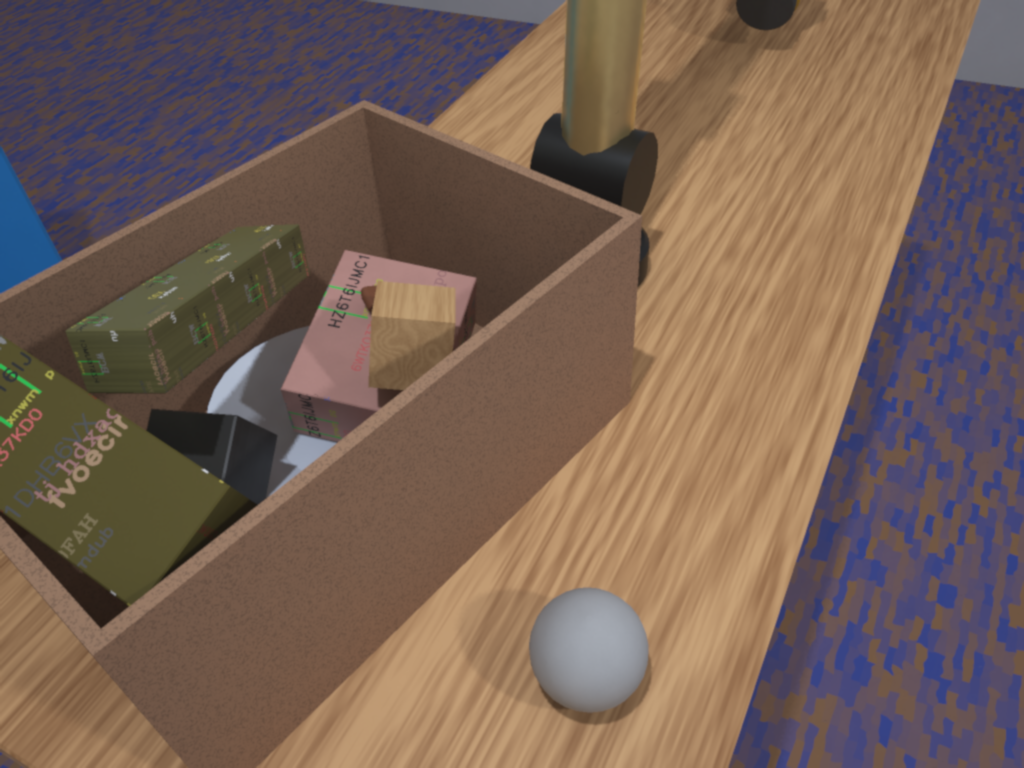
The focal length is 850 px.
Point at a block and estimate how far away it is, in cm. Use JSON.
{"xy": [409, 332], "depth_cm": 51.5}
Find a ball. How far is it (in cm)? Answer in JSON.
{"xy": [588, 649], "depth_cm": 44.7}
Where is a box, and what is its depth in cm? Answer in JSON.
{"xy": [187, 311], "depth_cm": 45.2}
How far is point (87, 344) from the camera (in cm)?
43.1
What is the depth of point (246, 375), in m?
0.629
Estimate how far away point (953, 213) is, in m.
2.377
